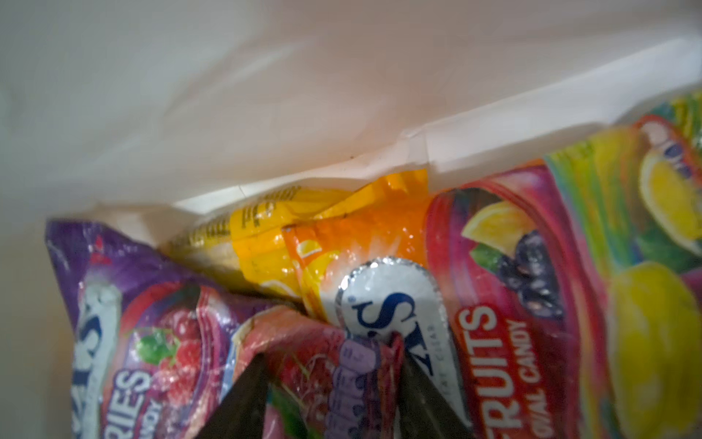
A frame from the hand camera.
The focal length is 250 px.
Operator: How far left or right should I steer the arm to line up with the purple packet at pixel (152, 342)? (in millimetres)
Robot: 69 left
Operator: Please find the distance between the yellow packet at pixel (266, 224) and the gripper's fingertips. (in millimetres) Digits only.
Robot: 61
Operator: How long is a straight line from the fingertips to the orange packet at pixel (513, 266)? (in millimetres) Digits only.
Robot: 70
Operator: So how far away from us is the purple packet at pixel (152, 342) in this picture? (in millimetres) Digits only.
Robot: 94
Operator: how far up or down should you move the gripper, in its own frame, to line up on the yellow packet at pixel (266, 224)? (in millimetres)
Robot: 36 up
